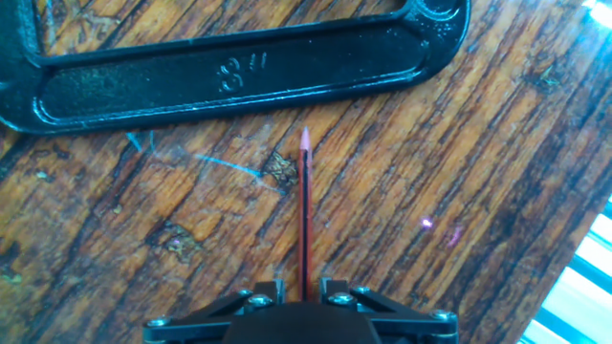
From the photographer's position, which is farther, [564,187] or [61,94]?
[564,187]

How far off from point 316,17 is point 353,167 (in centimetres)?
9.7

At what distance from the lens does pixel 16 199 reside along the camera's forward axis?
0.264 m

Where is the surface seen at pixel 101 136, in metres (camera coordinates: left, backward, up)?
(0.127, -0.266, 0.020)

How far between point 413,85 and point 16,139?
24.4 centimetres

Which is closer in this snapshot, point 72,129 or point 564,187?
point 72,129

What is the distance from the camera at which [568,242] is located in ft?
0.901

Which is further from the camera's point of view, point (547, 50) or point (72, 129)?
point (547, 50)

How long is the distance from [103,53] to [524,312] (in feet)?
0.983

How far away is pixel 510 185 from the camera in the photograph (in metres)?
0.273

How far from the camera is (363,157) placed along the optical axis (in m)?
0.271

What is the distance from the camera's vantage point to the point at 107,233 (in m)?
0.266

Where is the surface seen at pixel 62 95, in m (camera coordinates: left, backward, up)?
(0.144, -0.253, 0.043)

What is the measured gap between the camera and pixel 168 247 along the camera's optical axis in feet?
0.875

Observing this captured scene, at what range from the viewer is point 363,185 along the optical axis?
0.271 m

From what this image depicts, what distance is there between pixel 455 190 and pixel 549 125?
2.86 inches

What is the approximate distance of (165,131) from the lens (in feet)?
0.877

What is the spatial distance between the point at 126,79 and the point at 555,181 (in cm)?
27.0

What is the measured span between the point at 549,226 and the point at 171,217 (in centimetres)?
23.7

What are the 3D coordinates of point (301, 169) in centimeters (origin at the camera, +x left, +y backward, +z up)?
(0.4, -26.9, -0.1)

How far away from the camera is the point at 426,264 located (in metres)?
0.271
